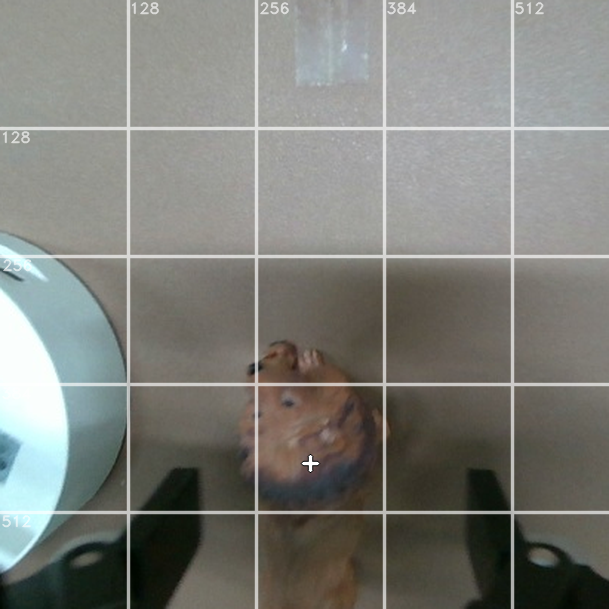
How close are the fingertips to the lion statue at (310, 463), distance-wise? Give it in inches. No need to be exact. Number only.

2

